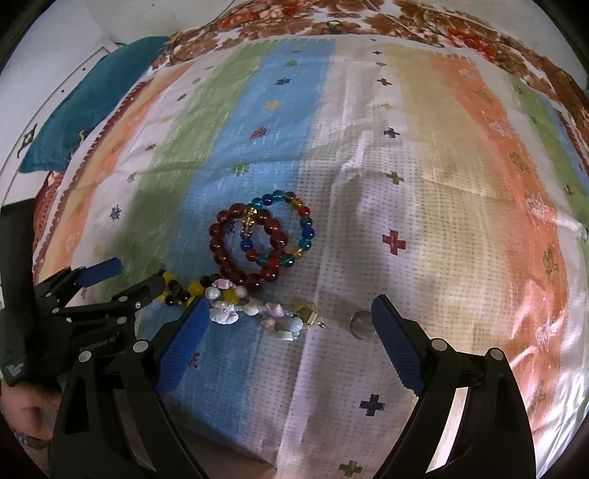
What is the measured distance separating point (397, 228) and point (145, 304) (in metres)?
0.20

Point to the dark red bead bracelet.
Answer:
(247, 245)

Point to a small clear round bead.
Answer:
[361,323]

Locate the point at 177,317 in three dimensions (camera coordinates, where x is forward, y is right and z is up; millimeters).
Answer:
(167, -99, -65)

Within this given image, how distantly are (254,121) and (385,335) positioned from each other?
0.26 m

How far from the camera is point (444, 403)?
0.04 metres

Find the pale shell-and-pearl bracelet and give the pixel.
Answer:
(252,306)

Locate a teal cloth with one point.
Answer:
(84, 110)

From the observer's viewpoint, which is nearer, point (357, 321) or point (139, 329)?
point (357, 321)

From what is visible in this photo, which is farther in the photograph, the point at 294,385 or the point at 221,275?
the point at 221,275

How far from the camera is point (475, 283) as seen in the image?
0.427ft

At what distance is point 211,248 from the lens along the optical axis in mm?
183

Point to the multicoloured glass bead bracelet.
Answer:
(283,228)

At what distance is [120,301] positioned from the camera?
0.383ft

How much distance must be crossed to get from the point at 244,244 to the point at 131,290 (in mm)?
97

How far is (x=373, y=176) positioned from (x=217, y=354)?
19.0 centimetres

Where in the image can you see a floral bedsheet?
(368, 18)

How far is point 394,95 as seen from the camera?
219 mm

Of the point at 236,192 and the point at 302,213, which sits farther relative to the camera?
the point at 236,192

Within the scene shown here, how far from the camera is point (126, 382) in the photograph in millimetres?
47

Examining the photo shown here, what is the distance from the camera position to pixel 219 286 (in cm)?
15.8

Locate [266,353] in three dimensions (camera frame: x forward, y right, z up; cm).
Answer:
(14.5, -2.0, -7.9)

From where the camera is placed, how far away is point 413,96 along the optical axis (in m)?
0.21
